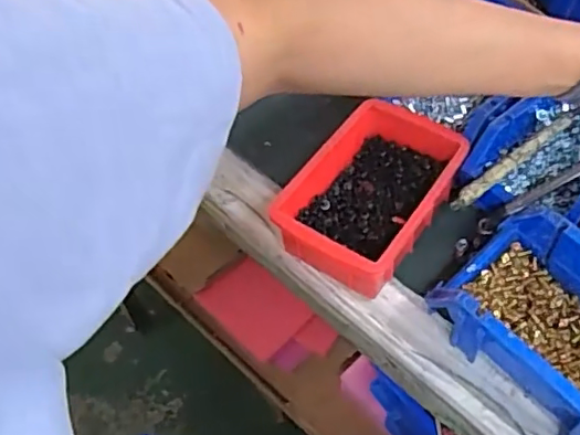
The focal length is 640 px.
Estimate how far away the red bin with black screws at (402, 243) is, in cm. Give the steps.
Edges: (425, 115), (315, 269)
Actual span ≈ 14.9 cm
Span in pixels = √((425 - 315)² + (269 - 115)²) = 189 px
Distance from the camera = focal length × actual span / span in pixels = 640 × 14.9 / 189 = 50.5 cm
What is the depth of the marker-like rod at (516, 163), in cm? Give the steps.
Edges: (451, 208), (574, 114)
Actual span ≈ 12.3 cm
Span in pixels = √((574 - 451)² + (208 - 114)²) = 155 px
Distance from the camera = focal length × actual span / span in pixels = 640 × 12.3 / 155 = 50.8 cm
